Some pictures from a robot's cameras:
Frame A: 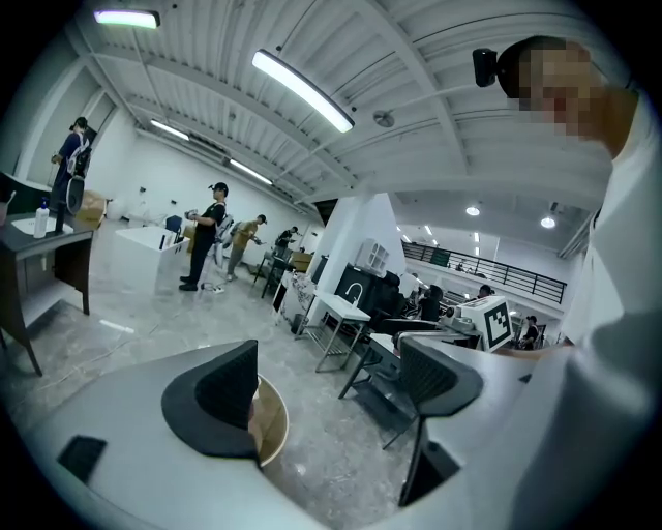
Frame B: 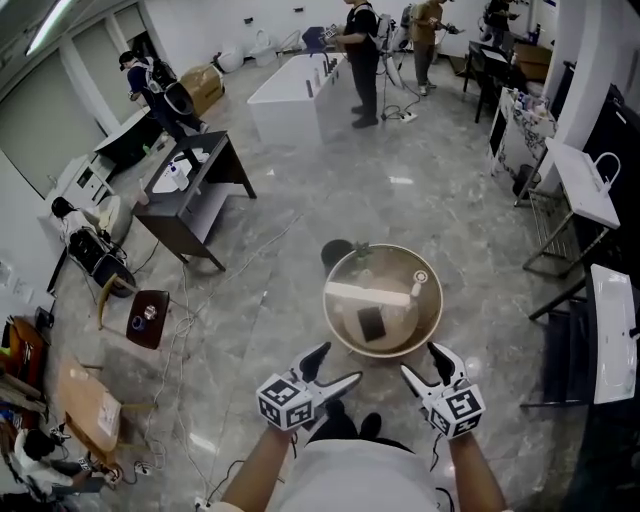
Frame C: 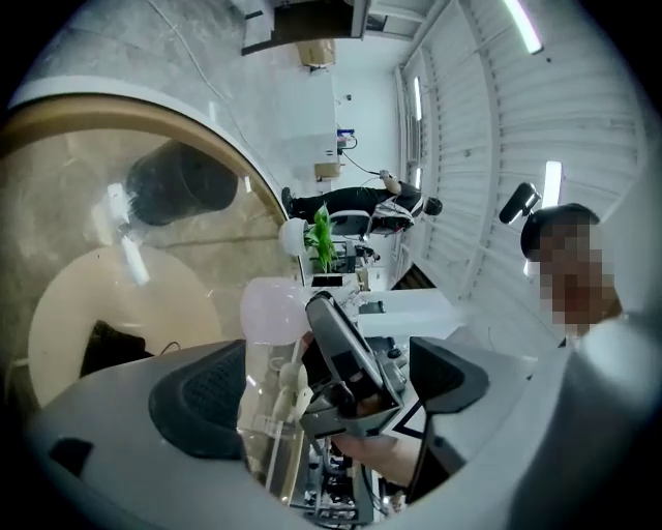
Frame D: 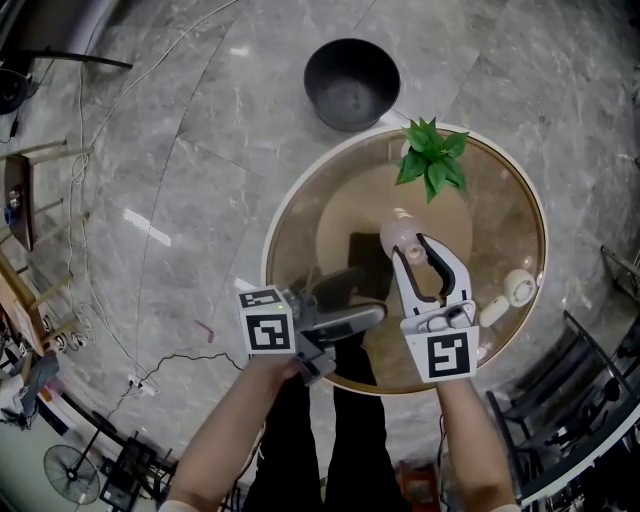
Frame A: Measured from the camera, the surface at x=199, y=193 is 11.9 ft away.
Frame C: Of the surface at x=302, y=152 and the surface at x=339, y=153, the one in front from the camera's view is the surface at x=302, y=152.
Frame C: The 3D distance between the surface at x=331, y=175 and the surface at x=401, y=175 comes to 7.0 ft.
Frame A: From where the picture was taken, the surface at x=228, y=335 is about 4.9 ft away.
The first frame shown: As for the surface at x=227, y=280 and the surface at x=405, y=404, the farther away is the surface at x=227, y=280.
